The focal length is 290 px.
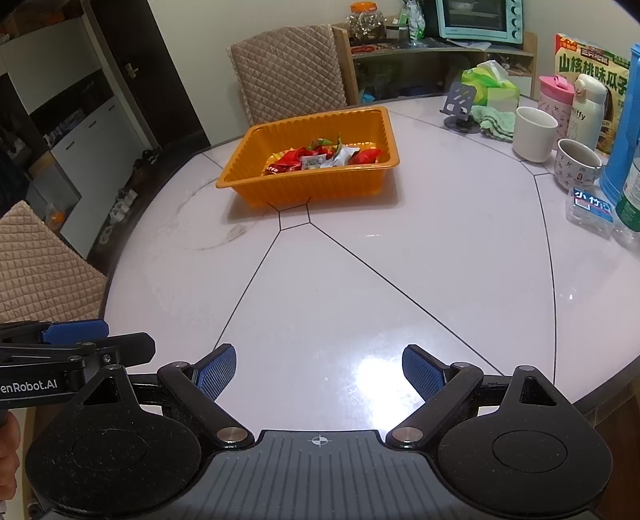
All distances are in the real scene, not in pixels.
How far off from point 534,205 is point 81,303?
1296mm

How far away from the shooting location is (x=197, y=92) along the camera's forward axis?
121.3 centimetres

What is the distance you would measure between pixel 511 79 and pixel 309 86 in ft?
3.027

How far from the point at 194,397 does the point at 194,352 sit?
0.304 m

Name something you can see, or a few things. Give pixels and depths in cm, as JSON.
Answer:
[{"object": "round white table", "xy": [460, 280], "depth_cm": 32.4}, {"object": "orange plastic tray", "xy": [360, 181], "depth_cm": 41.7}]

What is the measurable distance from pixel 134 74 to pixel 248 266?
10.528ft

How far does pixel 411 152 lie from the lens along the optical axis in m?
0.494

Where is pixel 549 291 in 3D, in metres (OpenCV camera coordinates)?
(0.278, 0.018, 0.284)

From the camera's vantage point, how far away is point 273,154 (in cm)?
57.4

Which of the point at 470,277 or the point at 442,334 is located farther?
the point at 470,277

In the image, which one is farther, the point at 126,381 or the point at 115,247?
the point at 115,247

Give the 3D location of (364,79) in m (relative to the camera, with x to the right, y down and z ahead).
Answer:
(0.217, -0.958, 1.215)

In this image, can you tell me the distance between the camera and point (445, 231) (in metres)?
0.372

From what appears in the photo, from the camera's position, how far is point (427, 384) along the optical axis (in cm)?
10.7

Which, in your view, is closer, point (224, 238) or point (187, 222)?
point (224, 238)

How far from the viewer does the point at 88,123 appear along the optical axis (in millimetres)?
1736

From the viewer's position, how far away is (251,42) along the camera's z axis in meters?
0.911

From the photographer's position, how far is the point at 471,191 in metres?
0.407
